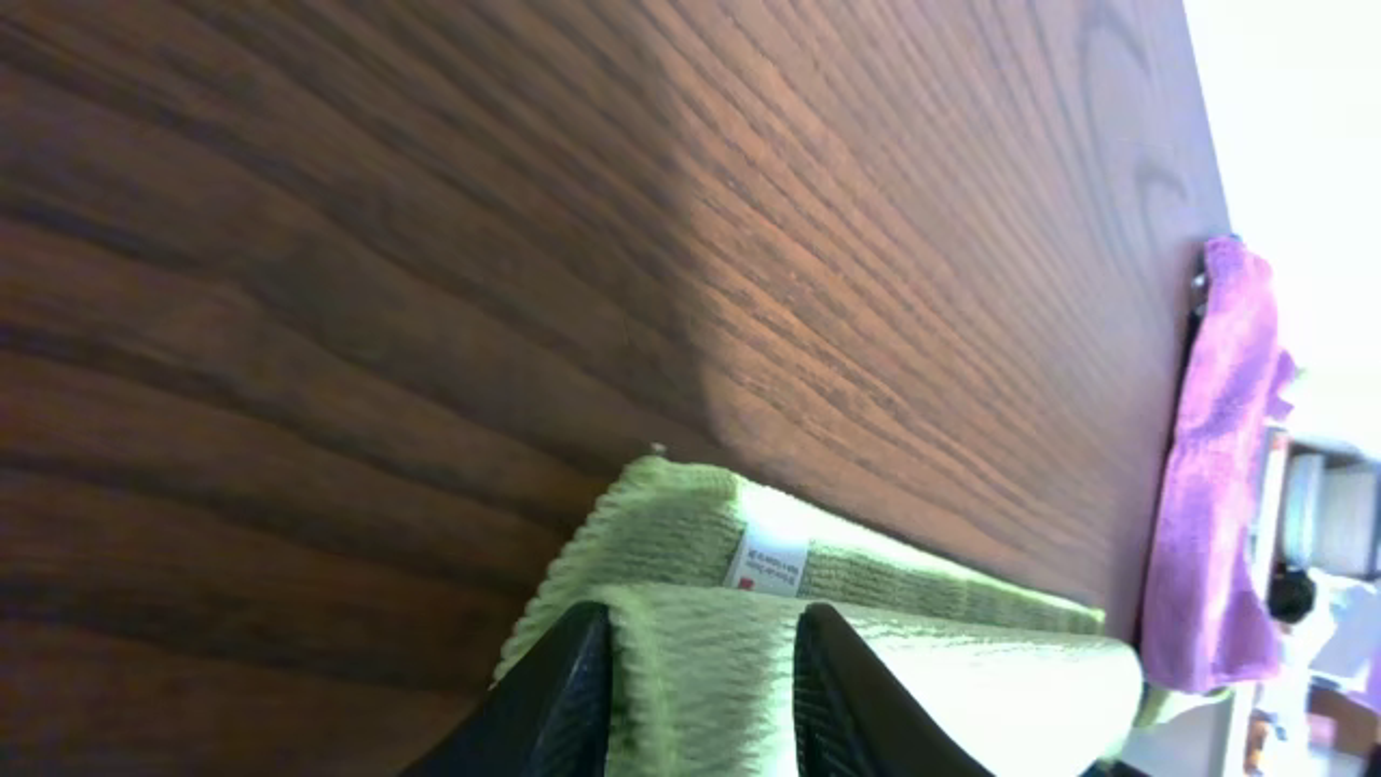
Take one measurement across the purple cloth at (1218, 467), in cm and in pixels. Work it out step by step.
True size ≈ 30.5 cm
Endpoints: (1207, 690), (1230, 238)
Size in the image = √((1230 - 1207)² + (690 - 238)²) = 453 px
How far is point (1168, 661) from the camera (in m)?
0.409
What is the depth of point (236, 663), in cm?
7.2
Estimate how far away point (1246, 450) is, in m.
0.484
